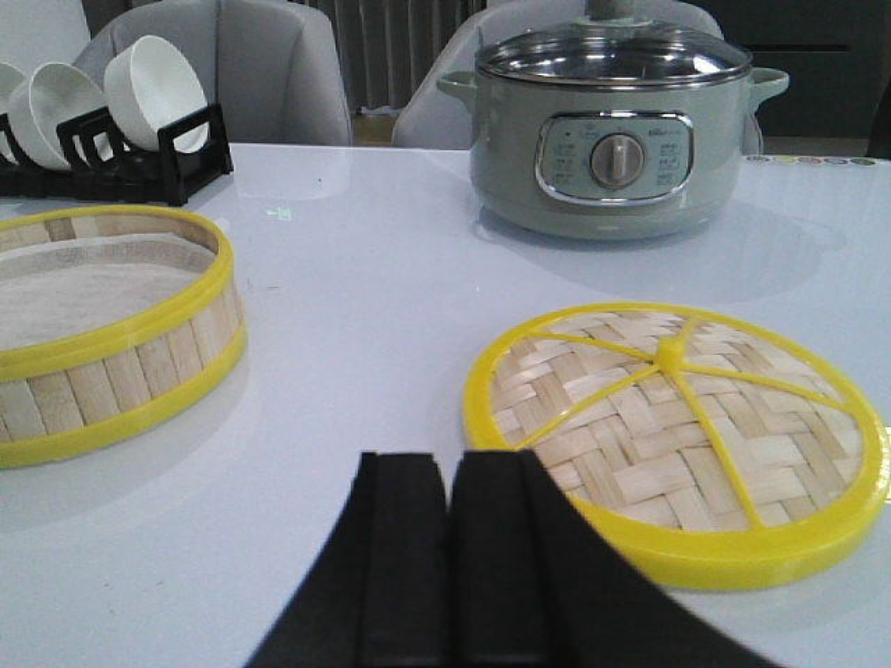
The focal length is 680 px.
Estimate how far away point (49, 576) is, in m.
0.306
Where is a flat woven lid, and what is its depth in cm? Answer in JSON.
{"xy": [681, 433], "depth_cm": 32.7}
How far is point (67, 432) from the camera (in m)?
0.368
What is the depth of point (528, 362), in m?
0.399
